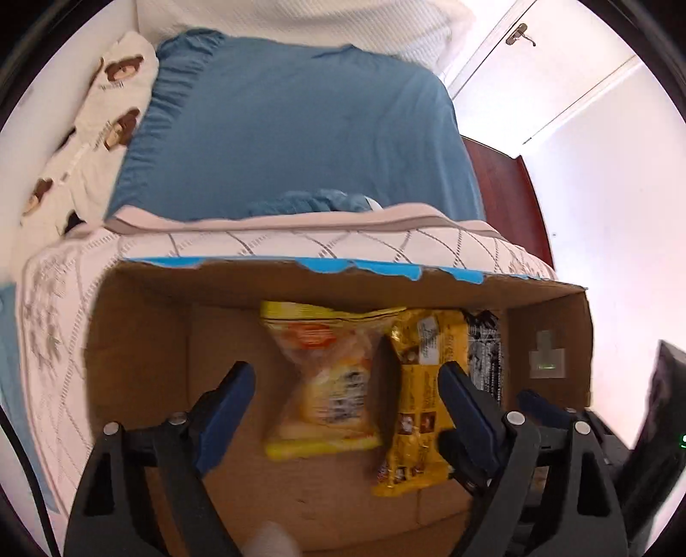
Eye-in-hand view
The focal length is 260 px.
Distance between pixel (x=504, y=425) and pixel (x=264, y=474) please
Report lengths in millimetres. Roughly 201 mm.
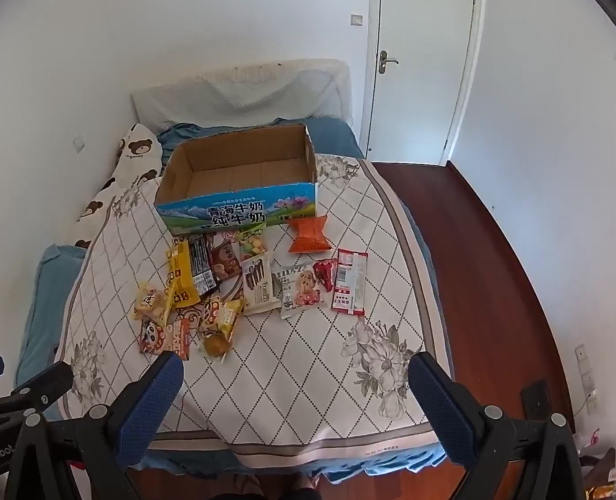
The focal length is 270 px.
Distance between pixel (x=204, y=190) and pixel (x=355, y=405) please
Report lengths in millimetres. Roughly 642 mm.
